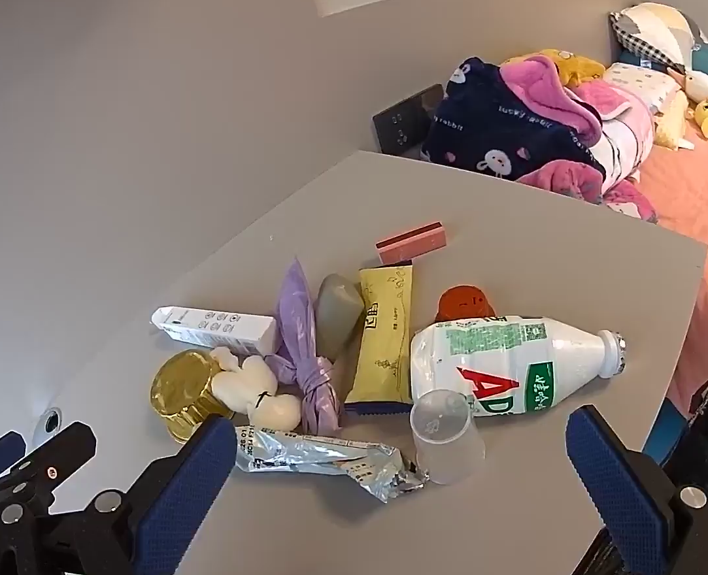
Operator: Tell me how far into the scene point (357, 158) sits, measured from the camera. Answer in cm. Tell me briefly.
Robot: In camera coordinates, point (357, 158) has a depth of 57 centimetres.
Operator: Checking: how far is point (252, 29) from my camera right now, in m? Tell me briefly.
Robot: The range from the camera to point (252, 29) is 0.41 metres.
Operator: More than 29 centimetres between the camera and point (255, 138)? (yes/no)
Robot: Yes.
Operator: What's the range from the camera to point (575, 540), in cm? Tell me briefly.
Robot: The depth of point (575, 540) is 16 centimetres.
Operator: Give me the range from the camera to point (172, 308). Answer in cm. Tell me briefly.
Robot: Relative to the camera, point (172, 308) sits at a depth of 39 centimetres.
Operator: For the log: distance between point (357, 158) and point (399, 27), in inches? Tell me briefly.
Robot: The distance of point (357, 158) from point (399, 27) is about 9 inches.
